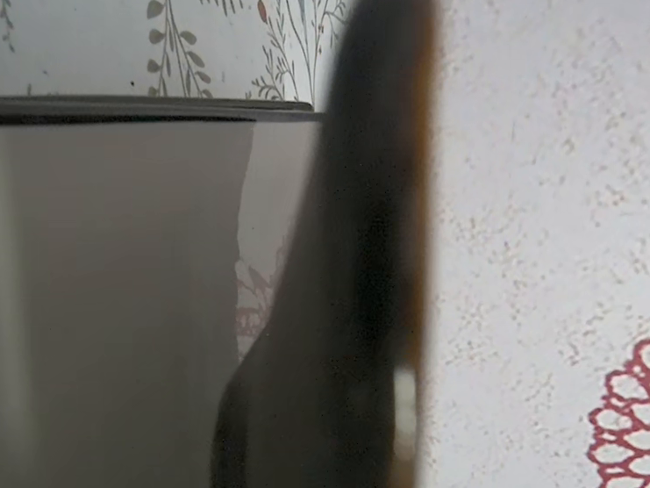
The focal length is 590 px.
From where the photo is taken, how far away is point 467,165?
18.65 inches

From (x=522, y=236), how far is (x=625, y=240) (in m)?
0.067

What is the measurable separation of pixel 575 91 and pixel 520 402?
0.223 m

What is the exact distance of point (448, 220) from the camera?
0.485m

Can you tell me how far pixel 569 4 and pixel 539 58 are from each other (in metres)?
0.033

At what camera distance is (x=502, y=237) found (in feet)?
1.565

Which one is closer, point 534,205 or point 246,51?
point 246,51

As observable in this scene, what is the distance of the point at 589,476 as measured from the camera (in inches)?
19.38

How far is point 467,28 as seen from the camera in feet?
1.502

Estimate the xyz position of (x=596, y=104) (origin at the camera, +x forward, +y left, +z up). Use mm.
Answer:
(443, -178, 82)

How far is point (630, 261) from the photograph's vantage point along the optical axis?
45.4 centimetres

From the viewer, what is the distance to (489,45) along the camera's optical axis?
0.456 m

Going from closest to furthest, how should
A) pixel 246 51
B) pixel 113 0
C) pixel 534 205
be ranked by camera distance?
pixel 113 0
pixel 246 51
pixel 534 205

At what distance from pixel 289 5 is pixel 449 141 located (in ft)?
0.689

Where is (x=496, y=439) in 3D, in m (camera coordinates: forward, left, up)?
(0.509, -0.144, -0.160)

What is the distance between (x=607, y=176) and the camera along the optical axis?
0.449 metres

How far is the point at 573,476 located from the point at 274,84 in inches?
15.82

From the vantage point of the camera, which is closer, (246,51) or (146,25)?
(146,25)

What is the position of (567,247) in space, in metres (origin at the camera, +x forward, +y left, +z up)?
(0.465, -0.175, -0.007)

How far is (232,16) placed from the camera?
239 millimetres

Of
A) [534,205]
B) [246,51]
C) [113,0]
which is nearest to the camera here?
[113,0]

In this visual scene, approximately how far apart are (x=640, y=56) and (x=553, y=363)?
20.7 cm
